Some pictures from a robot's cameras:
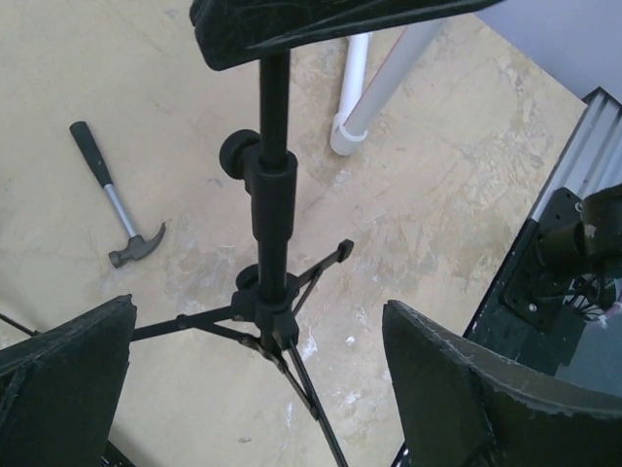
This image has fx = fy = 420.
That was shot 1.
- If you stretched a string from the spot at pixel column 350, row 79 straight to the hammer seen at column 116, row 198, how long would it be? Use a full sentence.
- The distance from the spot at pixel column 350, row 79 to the hammer seen at column 116, row 198 is 31.2 centimeters.
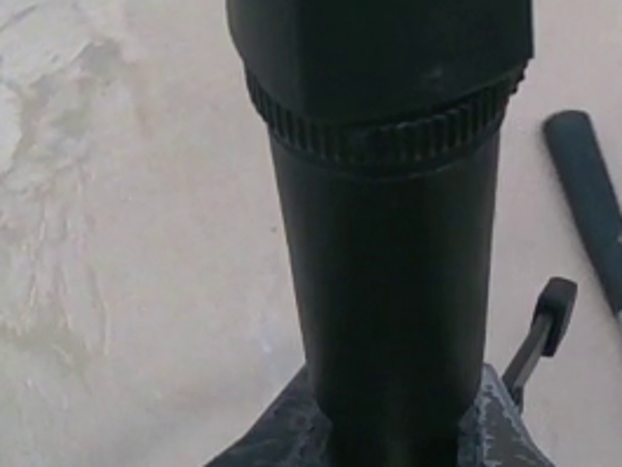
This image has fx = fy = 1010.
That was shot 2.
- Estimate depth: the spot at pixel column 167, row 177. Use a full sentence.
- In camera coordinates, the spot at pixel column 167, row 177 has a depth of 35.5 centimeters.
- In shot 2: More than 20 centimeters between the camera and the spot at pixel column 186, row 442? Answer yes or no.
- Yes
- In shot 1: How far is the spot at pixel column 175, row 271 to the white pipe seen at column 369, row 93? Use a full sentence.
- The spot at pixel column 175, row 271 and the white pipe seen at column 369, row 93 are 26.5 centimeters apart.
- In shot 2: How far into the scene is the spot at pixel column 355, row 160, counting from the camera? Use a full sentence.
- Along the camera's viewing axis, the spot at pixel column 355, row 160 is 7.5 centimeters out.
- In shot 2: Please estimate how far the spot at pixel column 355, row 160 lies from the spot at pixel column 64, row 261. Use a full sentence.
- The segment joining the spot at pixel column 355, row 160 and the spot at pixel column 64, row 261 has a length of 27.6 centimeters.
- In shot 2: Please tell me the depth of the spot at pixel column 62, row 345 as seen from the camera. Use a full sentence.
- The camera is separated from the spot at pixel column 62, row 345 by 32.6 centimeters.
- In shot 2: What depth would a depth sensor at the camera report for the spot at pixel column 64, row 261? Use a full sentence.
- The spot at pixel column 64, row 261 has a depth from the camera of 33.8 centimeters.
